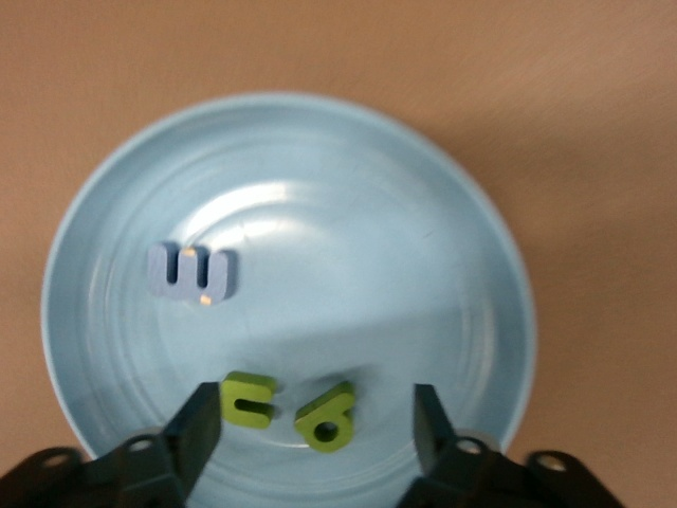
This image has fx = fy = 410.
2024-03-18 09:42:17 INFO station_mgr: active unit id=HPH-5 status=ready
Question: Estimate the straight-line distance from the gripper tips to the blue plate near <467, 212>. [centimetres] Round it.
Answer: 10

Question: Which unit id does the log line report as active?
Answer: The active unit id is HPH-5.

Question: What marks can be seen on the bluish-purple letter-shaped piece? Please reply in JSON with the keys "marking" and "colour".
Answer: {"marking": "small worn-looking spots", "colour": "pale orange"}

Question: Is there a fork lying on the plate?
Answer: No, there is no fork on the plate.

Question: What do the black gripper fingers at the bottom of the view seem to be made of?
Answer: They look like they are made of black plastic or metal.

